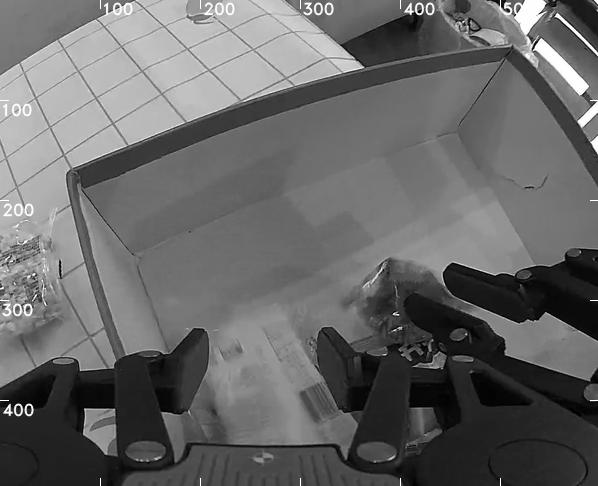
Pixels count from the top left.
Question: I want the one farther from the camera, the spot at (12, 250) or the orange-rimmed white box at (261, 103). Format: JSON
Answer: {"estimate": "spot at (12, 250)"}

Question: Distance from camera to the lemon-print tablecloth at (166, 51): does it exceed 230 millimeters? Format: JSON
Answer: {"estimate": true}

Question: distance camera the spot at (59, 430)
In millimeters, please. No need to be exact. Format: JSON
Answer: {"estimate_mm": 56}

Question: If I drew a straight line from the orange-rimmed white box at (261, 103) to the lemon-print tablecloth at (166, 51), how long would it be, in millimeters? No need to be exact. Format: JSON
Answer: {"estimate_mm": 223}

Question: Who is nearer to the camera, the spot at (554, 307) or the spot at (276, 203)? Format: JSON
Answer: {"estimate": "spot at (554, 307)"}

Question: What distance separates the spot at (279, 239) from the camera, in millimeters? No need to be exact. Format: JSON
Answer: {"estimate_mm": 272}

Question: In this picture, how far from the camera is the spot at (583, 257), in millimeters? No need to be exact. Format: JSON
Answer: {"estimate_mm": 142}

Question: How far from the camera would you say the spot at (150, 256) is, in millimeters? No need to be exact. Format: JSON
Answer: {"estimate_mm": 251}

